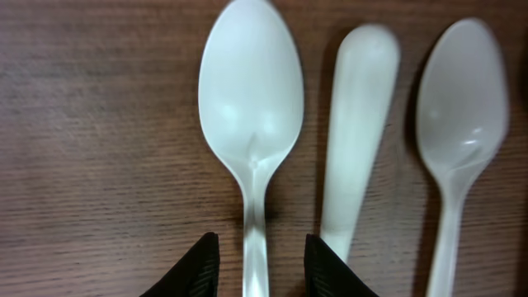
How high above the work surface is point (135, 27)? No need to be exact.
0.00 m.
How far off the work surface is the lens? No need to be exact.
0.10 m.
